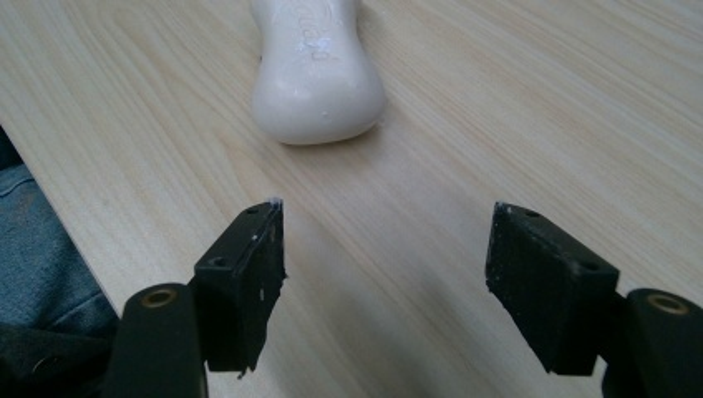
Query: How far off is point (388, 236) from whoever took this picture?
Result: The depth is 139 mm.
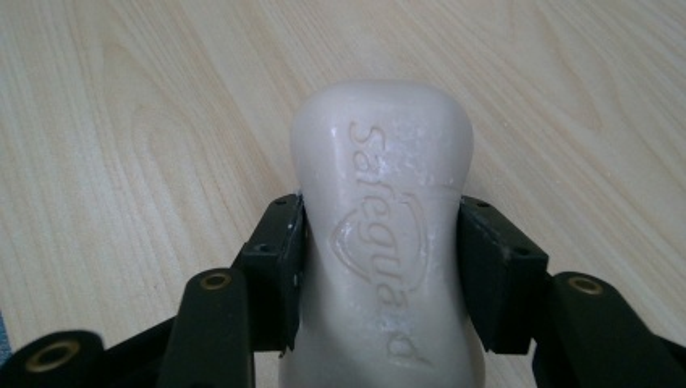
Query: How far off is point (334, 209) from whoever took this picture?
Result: The depth is 77 mm.
